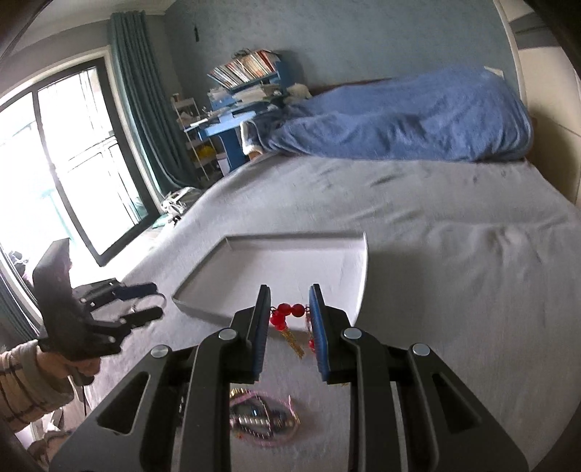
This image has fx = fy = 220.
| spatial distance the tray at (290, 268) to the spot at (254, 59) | 69.5 in. |
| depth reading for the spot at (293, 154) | 41.0 in. |
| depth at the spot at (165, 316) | 13.9 in. |
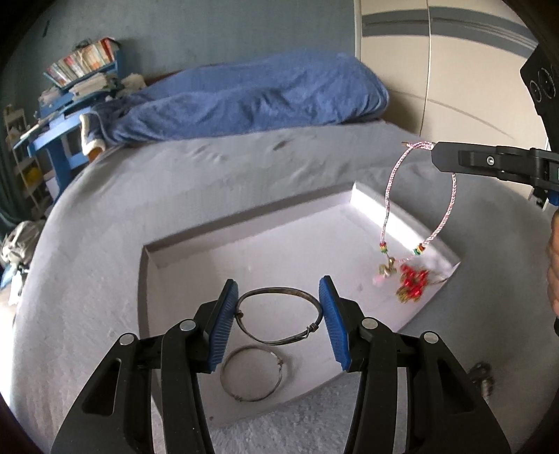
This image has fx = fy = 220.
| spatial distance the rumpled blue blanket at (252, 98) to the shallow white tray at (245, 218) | 28.4 in. |
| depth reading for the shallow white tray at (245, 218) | 9.6 in. |
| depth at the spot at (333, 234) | 10.2 in. |
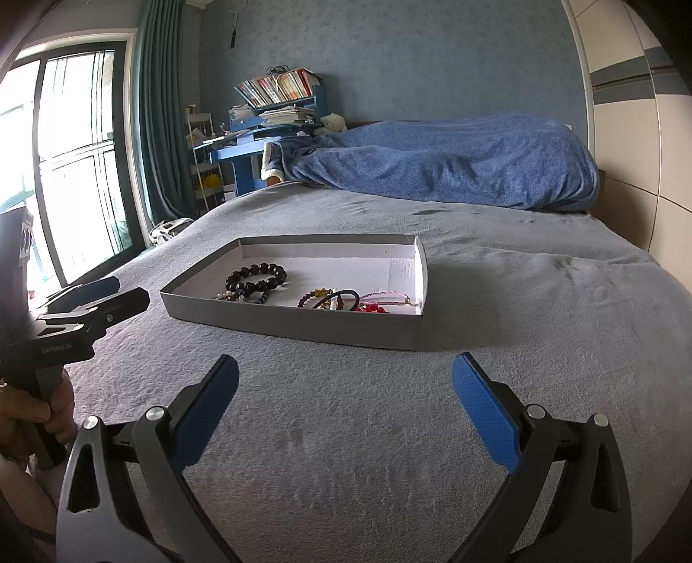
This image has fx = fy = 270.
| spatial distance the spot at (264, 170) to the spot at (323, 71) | 43.7 in. |
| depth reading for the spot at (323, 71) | 57.5 in. |
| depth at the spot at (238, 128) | 66.6 in. |
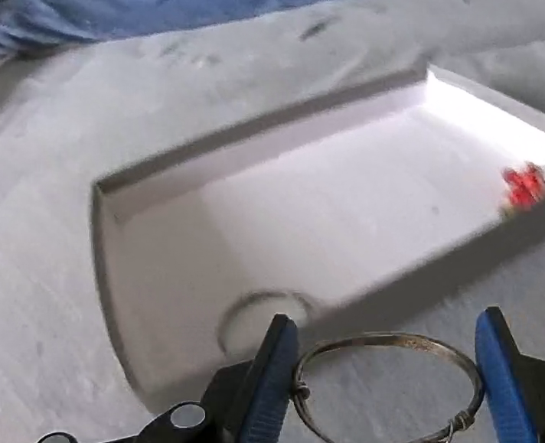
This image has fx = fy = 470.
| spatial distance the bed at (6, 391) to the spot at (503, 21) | 28.5 in. |
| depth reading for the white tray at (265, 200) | 12.6 in. |
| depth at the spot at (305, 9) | 31.4 in. |
